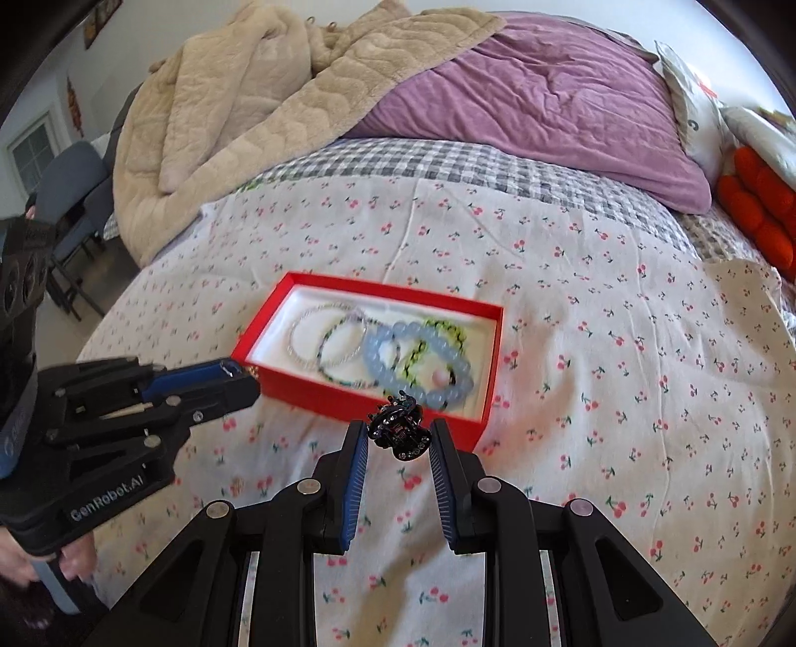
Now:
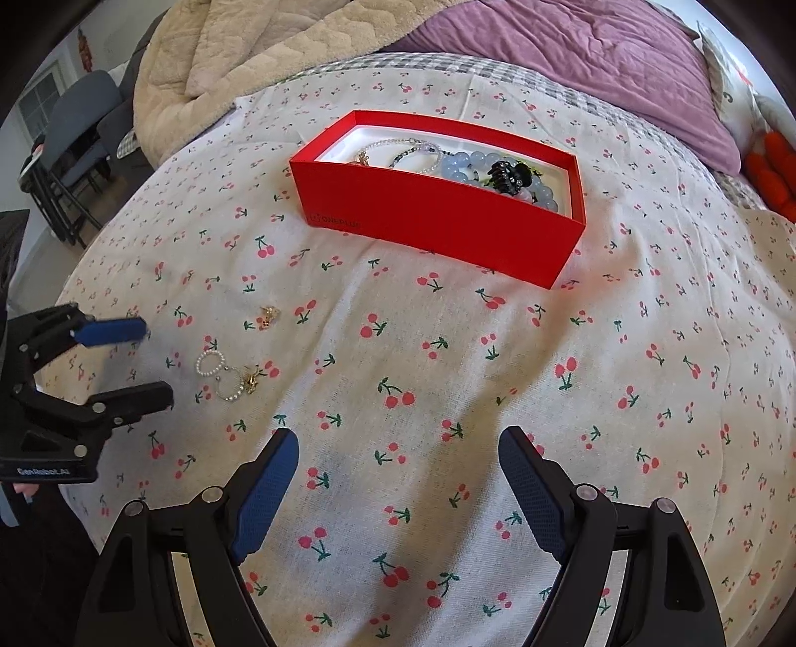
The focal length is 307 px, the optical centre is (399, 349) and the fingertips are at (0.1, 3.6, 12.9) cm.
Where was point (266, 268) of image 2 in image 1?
[231, 441]
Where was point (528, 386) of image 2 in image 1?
[434, 553]
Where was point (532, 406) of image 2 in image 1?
[435, 569]
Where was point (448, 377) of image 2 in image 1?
[370, 548]
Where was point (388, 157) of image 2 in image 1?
[319, 332]
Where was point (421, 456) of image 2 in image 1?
[355, 599]
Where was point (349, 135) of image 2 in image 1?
[287, 300]
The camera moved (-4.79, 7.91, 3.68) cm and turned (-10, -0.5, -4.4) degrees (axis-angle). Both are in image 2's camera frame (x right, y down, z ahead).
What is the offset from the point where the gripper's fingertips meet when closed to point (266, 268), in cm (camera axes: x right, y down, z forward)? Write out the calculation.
Same point in image 1: (231, 441)
Lens distortion: too large to triangulate
Depth by eye ≈ 18.4 cm
Right of the camera ≈ -8.8 cm
Down from the camera ≈ -5.4 cm
Offset = (right, down, depth) − fingertips = (-8.8, -5.4, 18.4) − (0.1, 3.6, 12.9) = (-8.9, -9.0, 5.5) cm
Would the fingertips close on that exact spot? no
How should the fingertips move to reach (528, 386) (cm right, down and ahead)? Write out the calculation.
Same point in image 1: (434, 553)
Lens distortion: large, but it has little effect on this depth
With the camera's turn undone = (434, 553) rotated by (10, 0.5, 4.4) degrees = (421, 485)
Disparity in x = 421 − 528 = -107 px
Pixels from centre = 421 − 399 = 22 px
Depth = (focal length × move right − pixels from centre × move ahead) / disparity = (307 × (-4.79) − 22 × 3.68) / (-107) = (-1470.53 − 80.96) / (-107) = -1551.49 / (-107) = 14.5 cm
Right of the camera ≈ 6.5 cm
Down from the camera ≈ 1.9 cm
Offset = (right, down, depth) − fingertips = (6.5, 1.9, 14.5) − (0.1, 3.6, 12.9) = (6.4, -1.7, 1.6) cm
Would the fingertips close on that exact spot? no
